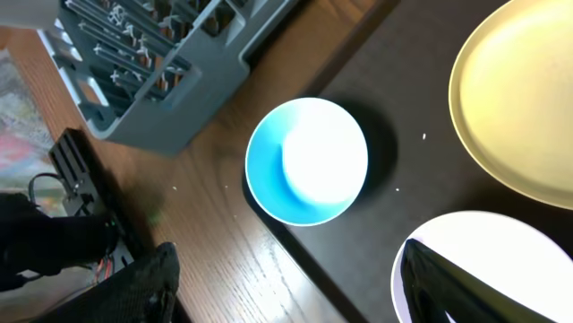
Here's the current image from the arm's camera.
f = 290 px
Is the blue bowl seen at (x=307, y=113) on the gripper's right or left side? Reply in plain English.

Confirmed: right.

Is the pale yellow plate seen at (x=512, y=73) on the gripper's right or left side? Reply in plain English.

Confirmed: right.

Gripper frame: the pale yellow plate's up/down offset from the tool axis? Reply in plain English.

I'd say 3.6 centimetres up.

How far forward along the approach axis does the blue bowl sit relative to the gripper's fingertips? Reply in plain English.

21.5 centimetres forward.

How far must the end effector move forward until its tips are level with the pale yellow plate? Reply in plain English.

19.0 centimetres or so.

